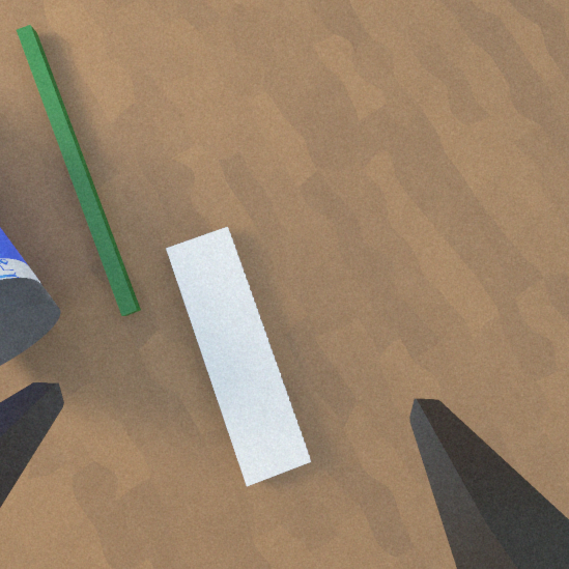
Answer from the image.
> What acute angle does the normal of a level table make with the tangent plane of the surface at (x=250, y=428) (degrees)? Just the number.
90
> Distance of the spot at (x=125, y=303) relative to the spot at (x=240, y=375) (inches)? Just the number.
2.8
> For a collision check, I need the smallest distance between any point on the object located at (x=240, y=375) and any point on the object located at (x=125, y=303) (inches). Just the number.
1.0
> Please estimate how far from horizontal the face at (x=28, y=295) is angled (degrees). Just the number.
78
